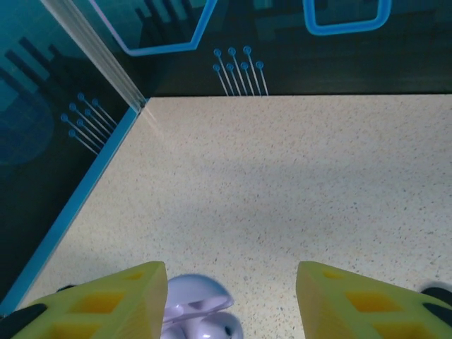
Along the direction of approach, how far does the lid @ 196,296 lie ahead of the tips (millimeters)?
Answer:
Estimated 31 millimeters.
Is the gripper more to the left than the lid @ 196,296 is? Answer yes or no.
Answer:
no
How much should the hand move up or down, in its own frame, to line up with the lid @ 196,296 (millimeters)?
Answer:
It's 48 millimeters down.
